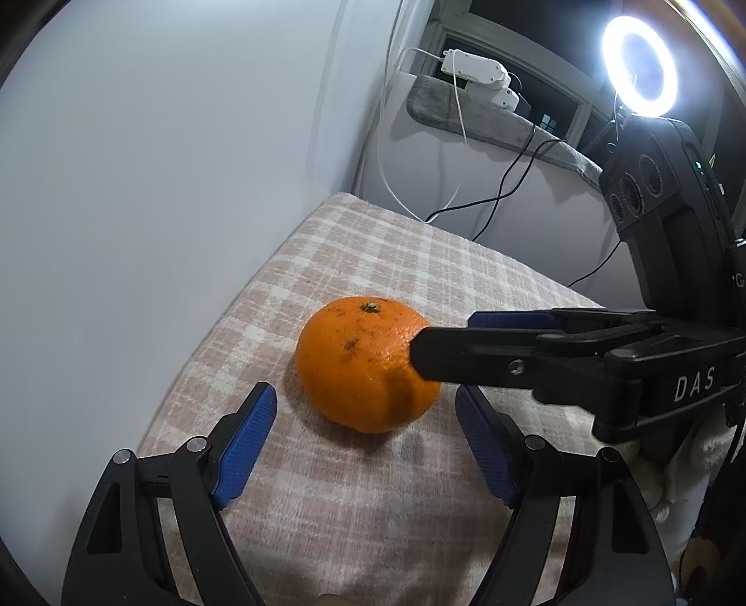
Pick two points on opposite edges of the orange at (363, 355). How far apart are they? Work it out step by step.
Physical span ≈ 6.3 cm
Edge pixels: (353, 296), (377, 433)
Apparent span = √((377 − 353)² + (433 − 296)²) = 139 px
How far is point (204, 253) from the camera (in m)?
0.126
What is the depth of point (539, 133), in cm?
34.4
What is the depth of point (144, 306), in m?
0.090
